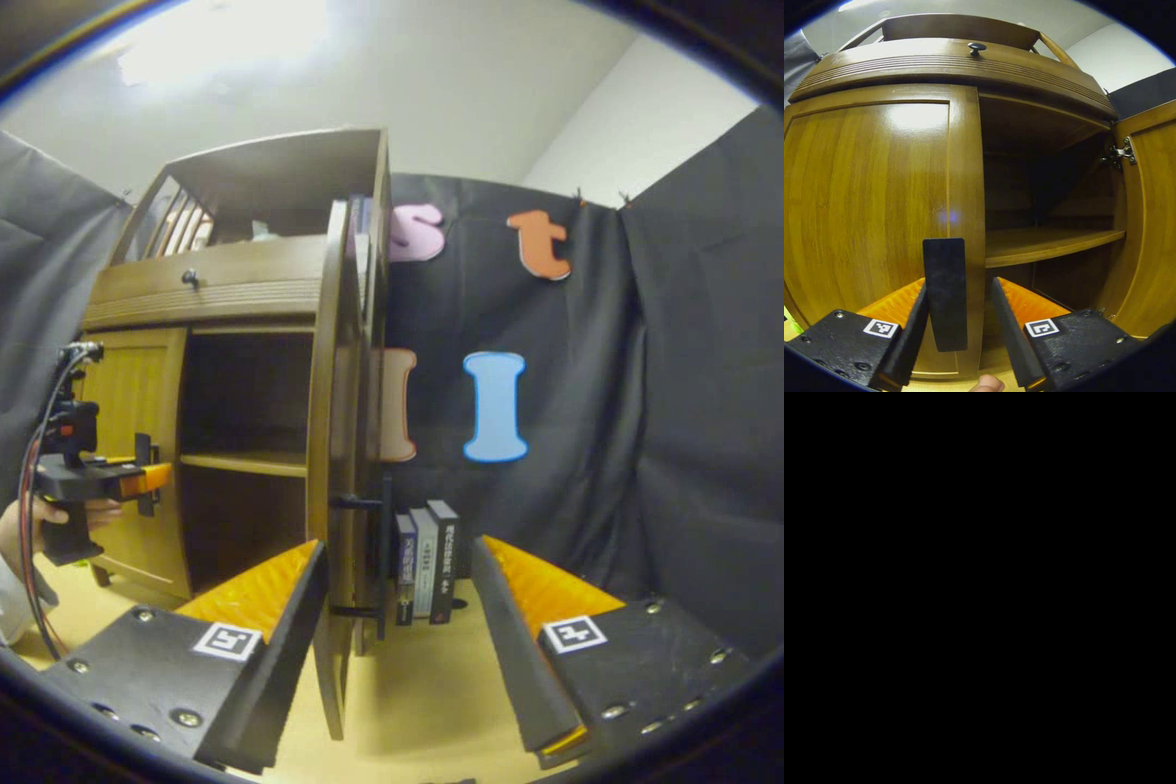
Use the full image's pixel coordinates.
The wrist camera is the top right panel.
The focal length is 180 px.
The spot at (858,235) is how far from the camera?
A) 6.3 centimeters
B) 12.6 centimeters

B)

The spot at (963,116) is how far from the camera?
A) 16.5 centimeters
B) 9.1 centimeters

A)

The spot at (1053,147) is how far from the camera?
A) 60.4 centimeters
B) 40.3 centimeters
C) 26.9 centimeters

B)

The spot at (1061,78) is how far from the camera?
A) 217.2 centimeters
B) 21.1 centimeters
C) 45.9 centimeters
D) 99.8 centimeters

B)

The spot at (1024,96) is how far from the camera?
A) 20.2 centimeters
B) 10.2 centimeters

A)

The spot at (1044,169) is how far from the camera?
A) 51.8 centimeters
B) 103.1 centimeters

A)

